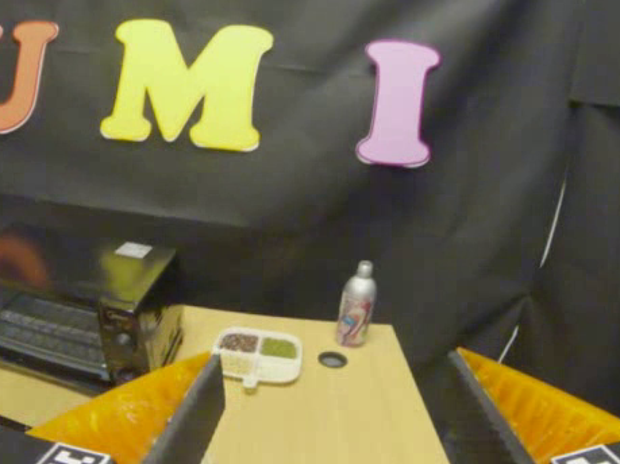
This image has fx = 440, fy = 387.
Of the two, the point at (x=327, y=118) and the point at (x=83, y=420), which one is farther back? Answer: That would be the point at (x=327, y=118).
How far off is the point at (x=184, y=142) from whoever took this picture? Answer: Maybe 33.2 inches.
From the point at (x=327, y=118), how far is the point at (x=369, y=3)? Answer: Best guess: 11.9 inches.
Next, the distance between the point at (x=558, y=290) and the point at (x=83, y=420). Answer: Close to 39.2 inches.
Range to the point at (x=489, y=203)? Answer: The camera is 35.7 inches from the point at (x=489, y=203).
Measure how far the point at (x=184, y=142) and the point at (x=318, y=317) are from each other. Answer: The distance is about 20.4 inches.
Give me the range from the camera to the point at (x=318, y=317). Answer: Looks like 37.9 inches.
From this vantage point, how far off is the point at (x=558, y=290)? Answer: Close to 34.1 inches.
